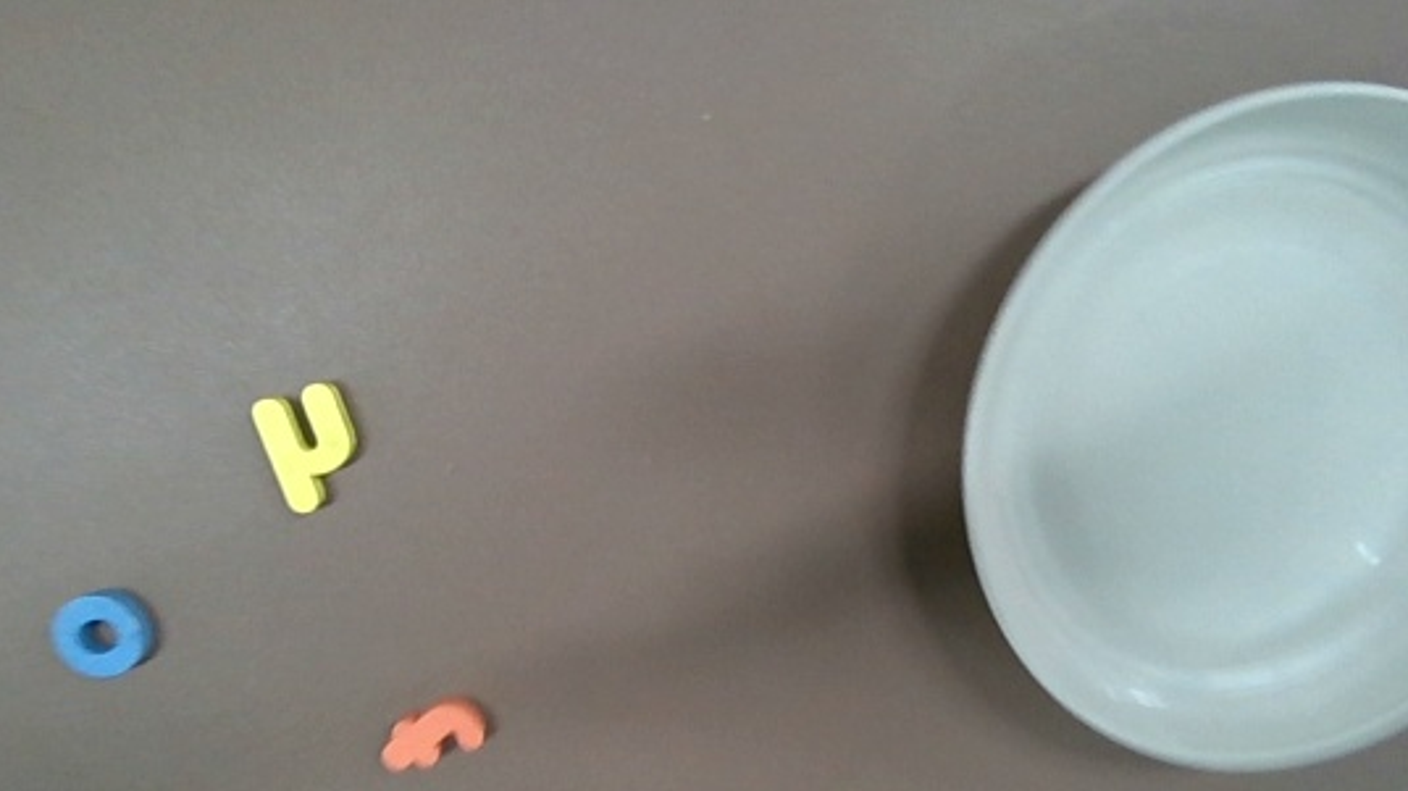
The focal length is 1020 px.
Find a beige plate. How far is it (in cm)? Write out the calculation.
Position in the image: (1272, 413)
Edges: (1247, 95), (1247, 771)
Size in the image = 771 - 95 = 676 px
Real size ~ 19.9 cm
Distance from the camera = focal length * real size / size in the image = 1020 * 19.9 / 676 = 30.0 cm
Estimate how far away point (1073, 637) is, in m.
0.32
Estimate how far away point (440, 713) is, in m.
0.31
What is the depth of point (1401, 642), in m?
0.33
